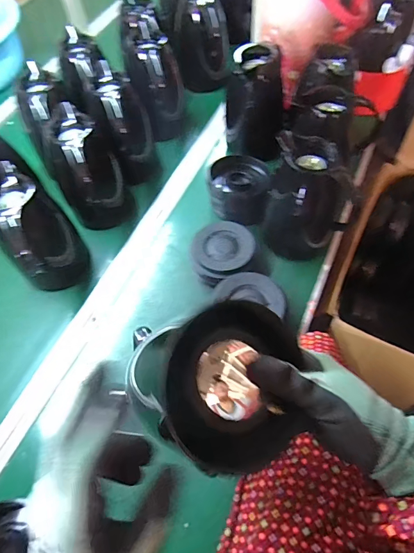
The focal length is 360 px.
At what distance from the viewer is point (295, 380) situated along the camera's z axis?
0.29 m

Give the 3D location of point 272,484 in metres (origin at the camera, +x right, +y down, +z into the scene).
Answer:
(0.074, 0.237, 0.415)

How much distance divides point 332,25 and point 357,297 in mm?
583

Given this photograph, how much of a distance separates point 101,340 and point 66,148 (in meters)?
0.33

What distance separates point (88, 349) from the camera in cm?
64.2

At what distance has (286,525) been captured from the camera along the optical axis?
14.81 inches

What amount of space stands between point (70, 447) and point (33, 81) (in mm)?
727

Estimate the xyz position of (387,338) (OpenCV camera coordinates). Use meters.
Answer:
(0.390, 0.134, 0.783)

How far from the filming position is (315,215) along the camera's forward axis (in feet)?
2.00

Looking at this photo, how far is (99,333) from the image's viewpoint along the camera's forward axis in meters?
0.65

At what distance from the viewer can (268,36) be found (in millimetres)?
787

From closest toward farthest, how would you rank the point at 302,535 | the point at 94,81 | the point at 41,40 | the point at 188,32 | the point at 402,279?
the point at 302,535
the point at 94,81
the point at 402,279
the point at 188,32
the point at 41,40

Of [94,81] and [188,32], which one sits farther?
[188,32]

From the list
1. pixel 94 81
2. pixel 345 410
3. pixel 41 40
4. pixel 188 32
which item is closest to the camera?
pixel 345 410

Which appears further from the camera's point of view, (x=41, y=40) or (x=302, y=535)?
(x=41, y=40)

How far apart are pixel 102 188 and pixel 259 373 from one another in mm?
512

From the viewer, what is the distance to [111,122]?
65.0 cm

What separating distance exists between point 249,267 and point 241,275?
5.0 cm

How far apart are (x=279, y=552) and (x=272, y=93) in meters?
0.73

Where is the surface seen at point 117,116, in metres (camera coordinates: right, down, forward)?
(-0.159, -0.285, 0.646)

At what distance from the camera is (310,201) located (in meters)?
0.59

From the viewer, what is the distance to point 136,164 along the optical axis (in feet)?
2.50

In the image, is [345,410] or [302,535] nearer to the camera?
[345,410]
